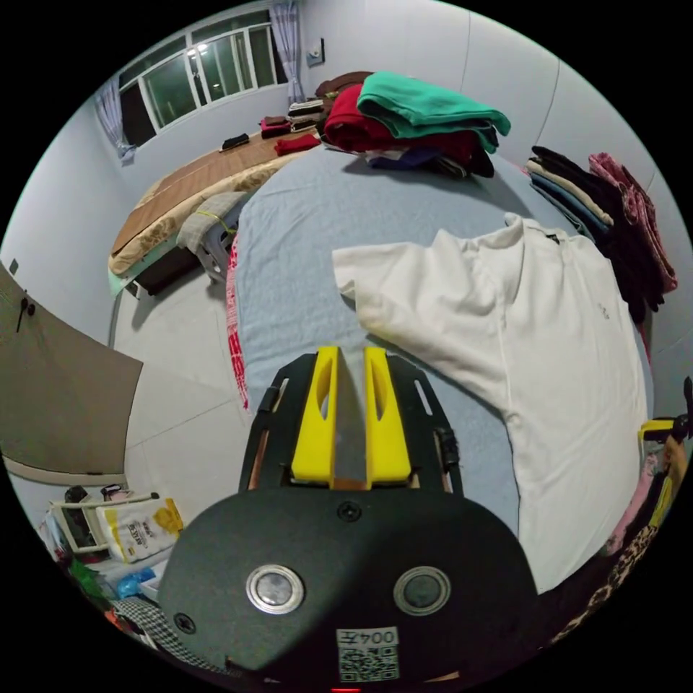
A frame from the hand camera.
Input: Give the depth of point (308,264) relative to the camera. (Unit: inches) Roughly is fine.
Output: Roughly 9 in.
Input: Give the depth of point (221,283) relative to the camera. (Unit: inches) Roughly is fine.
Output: Roughly 50 in.
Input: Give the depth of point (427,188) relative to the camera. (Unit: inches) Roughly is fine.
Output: Roughly 12 in.
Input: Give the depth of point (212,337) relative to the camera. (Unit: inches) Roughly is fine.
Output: Roughly 45 in.
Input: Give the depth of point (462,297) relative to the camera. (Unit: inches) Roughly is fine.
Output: Roughly 8 in.
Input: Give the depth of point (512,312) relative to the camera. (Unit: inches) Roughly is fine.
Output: Roughly 8 in.
